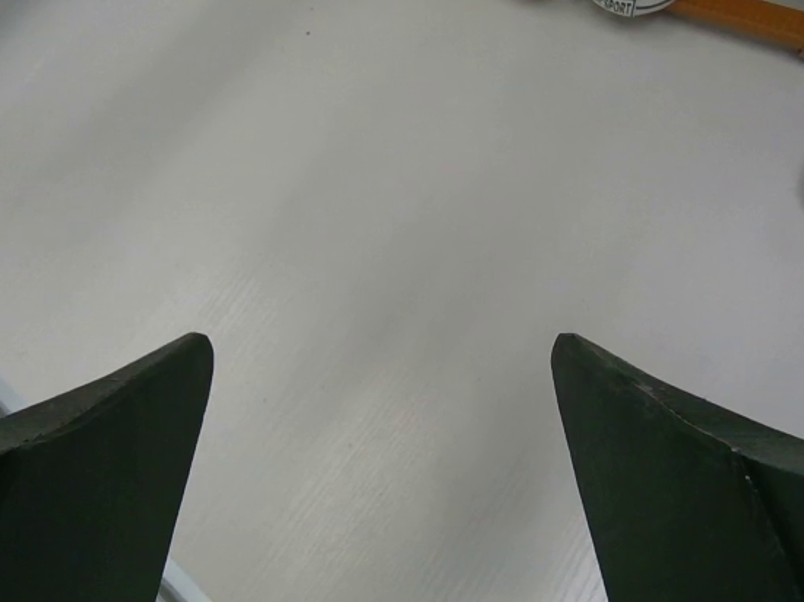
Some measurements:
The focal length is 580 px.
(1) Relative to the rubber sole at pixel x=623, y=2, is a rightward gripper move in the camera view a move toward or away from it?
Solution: toward
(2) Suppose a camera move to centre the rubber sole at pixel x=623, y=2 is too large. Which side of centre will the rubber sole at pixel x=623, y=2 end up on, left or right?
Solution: left
